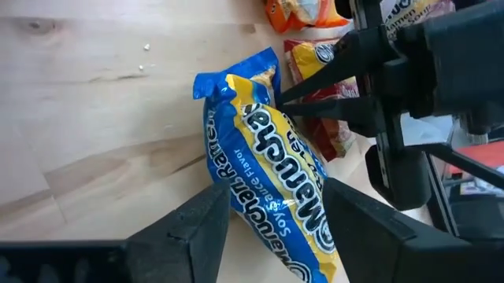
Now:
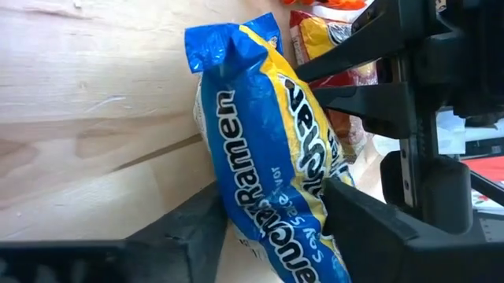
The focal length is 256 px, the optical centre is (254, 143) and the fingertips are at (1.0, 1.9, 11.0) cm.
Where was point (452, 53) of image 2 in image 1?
[402, 73]
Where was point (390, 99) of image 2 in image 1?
[360, 108]
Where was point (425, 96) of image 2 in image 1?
[388, 103]
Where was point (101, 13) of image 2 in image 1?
[154, 70]
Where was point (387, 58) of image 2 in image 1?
[360, 75]
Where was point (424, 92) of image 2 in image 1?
[386, 99]
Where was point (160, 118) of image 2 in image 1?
[197, 135]
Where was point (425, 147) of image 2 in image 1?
[393, 141]
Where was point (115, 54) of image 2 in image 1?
[164, 96]
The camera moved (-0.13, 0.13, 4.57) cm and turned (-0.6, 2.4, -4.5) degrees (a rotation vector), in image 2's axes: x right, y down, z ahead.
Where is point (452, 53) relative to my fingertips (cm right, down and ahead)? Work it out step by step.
Same point in image 1: (402, 73)
Lens distortion: small
Without the rotation = (402, 73) rotated by (0.6, -2.4, 4.5) degrees = (393, 83)
Shift in x = 393 - 452 = -59 px
Pixels from centre = 393 - 254 = 139 px
Depth = (focal length · move right - pixels from centre · move ahead) / shift = (256 · (-0.13) - 139 · 4.57) / (-59) = (-33.28 - 635.23) / (-59) = -668.51 / (-59) = 11.3 cm
Right of the camera ≈ 8.9 cm
Down from the camera ≈ -4.0 cm
Offset = (right, down, depth) - fingertips = (8.9, -4.0, 11.3) - (1.0, 1.9, 11.0) = (7.9, -5.9, 0.3) cm
If I closed now, would that point be between the fingertips? no
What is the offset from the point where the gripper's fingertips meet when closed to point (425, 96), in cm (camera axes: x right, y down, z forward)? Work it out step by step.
Same point in image 1: (388, 103)
Lens distortion: small
Without the rotation = (388, 103) rotated by (0.6, -2.4, 4.5) degrees = (378, 111)
Shift in x = 378 - 425 = -47 px
Pixels from centre = 378 - 254 = 124 px
Depth = (focal length · move right - pixels from centre · move ahead) / shift = (256 · (-0.13) - 124 · 4.57) / (-47) = (-33.28 - 566.68) / (-47) = -599.96 / (-47) = 12.8 cm
Right of the camera ≈ 8.7 cm
Down from the camera ≈ -2.4 cm
Offset = (right, down, depth) - fingertips = (8.7, -2.4, 12.8) - (1.0, 1.9, 11.0) = (7.7, -4.3, 1.8) cm
If I closed now, would that point be between the fingertips? no
